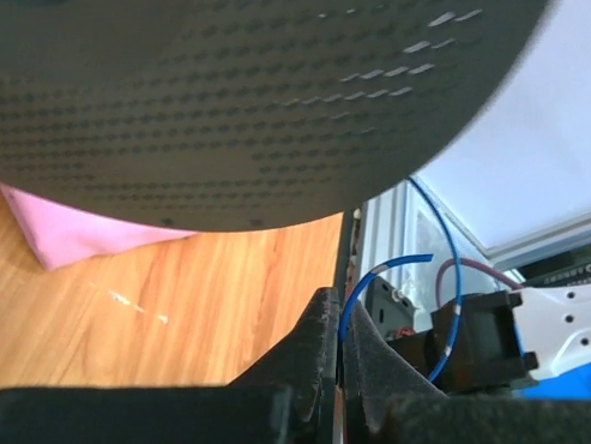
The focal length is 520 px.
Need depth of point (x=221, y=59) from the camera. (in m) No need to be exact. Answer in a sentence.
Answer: The estimated depth of point (x=221, y=59) from the camera is 0.10 metres.
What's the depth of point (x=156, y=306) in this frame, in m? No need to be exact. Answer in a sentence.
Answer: In camera coordinates, point (x=156, y=306) has a depth of 0.34 metres.
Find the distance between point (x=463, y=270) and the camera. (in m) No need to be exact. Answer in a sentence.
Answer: Point (x=463, y=270) is at a depth of 0.68 metres.
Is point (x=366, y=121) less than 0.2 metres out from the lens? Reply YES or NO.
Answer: YES
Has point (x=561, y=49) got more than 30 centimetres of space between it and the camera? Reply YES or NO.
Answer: YES
